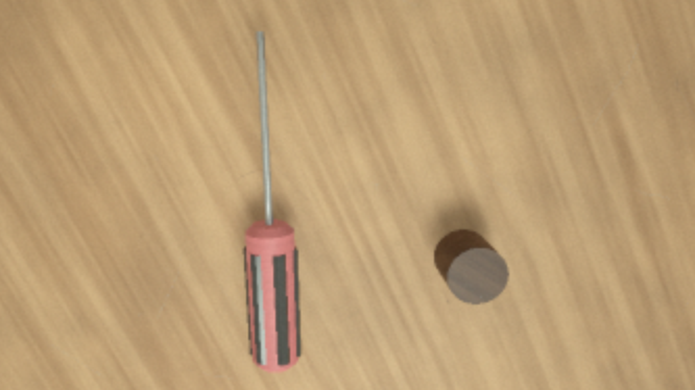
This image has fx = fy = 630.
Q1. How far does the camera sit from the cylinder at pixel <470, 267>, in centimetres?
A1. approx. 24.3 cm

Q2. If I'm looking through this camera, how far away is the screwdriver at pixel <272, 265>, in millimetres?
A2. approx. 239 mm

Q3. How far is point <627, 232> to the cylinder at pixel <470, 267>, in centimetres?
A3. approx. 7.2 cm

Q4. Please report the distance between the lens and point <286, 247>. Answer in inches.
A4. approx. 9.5 in

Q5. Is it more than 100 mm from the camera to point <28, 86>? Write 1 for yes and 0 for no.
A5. 1

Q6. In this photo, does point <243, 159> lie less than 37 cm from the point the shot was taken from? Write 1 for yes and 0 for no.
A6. 1

